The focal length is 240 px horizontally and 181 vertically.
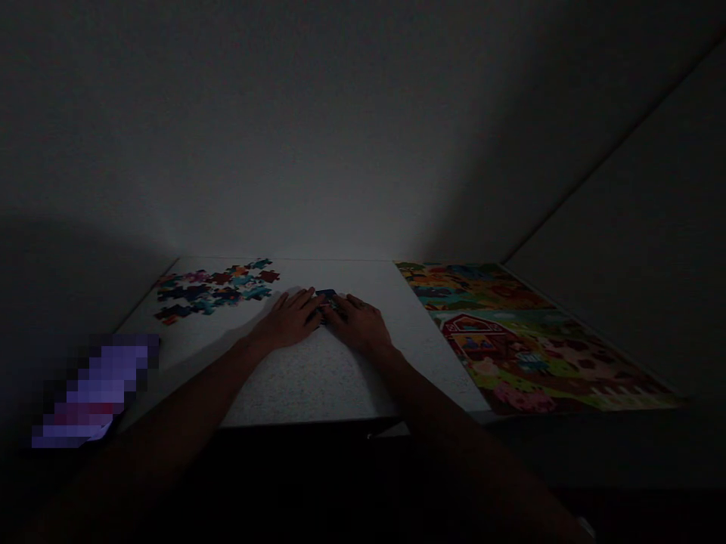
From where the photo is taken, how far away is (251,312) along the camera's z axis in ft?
1.382

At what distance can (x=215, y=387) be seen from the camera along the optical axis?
0.255 m

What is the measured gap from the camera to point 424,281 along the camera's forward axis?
2.054 feet

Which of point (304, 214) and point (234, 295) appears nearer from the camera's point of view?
point (234, 295)

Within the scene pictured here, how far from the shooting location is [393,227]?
2.189 feet

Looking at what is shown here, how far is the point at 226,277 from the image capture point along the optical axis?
0.497 metres

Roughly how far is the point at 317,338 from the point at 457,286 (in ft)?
1.313

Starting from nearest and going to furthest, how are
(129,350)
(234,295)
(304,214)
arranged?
(129,350)
(234,295)
(304,214)

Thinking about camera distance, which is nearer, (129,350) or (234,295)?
(129,350)

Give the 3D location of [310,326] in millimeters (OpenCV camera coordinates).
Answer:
(-92, 125, 392)

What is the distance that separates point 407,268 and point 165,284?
591 millimetres

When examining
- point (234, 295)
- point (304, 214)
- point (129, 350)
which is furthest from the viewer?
point (304, 214)

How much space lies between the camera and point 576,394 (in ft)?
1.362

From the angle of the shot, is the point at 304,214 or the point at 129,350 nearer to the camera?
the point at 129,350

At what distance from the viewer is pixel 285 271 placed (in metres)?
0.558

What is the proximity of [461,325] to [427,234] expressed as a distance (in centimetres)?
33.2

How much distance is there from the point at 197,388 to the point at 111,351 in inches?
6.19

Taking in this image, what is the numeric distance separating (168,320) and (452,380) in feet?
1.615

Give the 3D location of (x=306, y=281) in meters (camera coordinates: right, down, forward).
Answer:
(-0.135, 0.032, 0.535)

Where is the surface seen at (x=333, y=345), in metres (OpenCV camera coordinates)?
(-0.052, 0.165, 0.392)

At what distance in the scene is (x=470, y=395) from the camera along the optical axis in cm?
37.2

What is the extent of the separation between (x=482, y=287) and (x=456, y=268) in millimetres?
97

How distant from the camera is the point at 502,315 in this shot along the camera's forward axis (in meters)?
0.567
